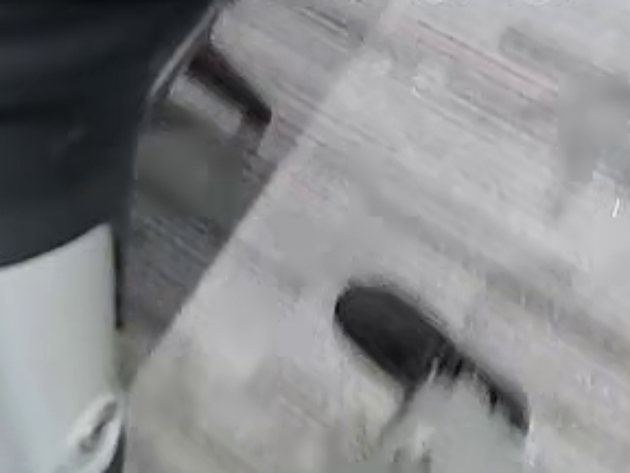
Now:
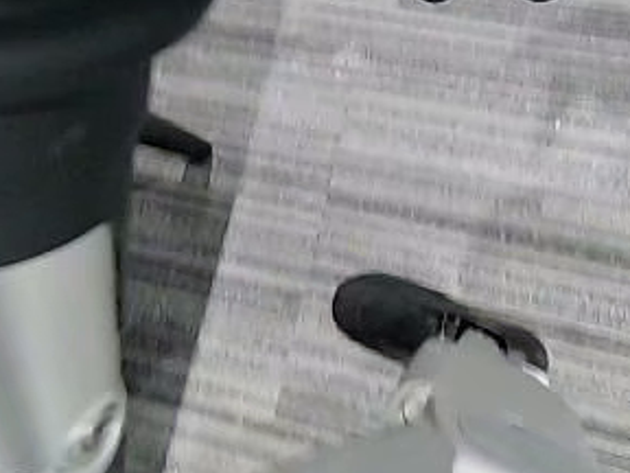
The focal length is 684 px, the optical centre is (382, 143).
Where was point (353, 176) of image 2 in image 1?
[398, 186]
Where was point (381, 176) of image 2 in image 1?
[426, 196]
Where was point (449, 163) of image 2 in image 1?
[496, 206]
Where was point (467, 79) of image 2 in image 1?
[540, 132]
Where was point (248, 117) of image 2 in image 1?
[317, 94]
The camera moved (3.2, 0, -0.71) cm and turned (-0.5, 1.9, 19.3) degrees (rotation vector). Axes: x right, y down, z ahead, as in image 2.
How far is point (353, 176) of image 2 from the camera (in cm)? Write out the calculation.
In image 1: (398, 186)
Lens distortion: small
With the camera's turn undone = (398, 186) rotated by (0.5, -1.9, -19.3) degrees = (388, 176)
Disparity in x = 388 - 353 = 35 px
Pixels from centre = 388 - 382 = 6 px
Depth = (focal length * move right - pixels from centre * move ahead) / disparity = (684 * 3.2 - 6 * (-0.71)) / 35 = (2188.8 - (-4.26)) / 35 = 2193.06 / 35 = 62.7 cm
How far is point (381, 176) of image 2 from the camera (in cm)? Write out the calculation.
In image 1: (426, 196)
Lens distortion: small
With the camera's turn undone = (426, 196) rotated by (0.5, -1.9, -19.3) degrees = (418, 176)
Disparity in x = 418 - 381 = 37 px
Pixels from centre = 418 - 382 = 36 px
Depth = (focal length * move right - pixels from centre * move ahead) / disparity = (684 * 3.2 - 36 * (-0.71)) / 37 = (2188.8 - (-25.56)) / 37 = 2214.36 / 37 = 59.8 cm
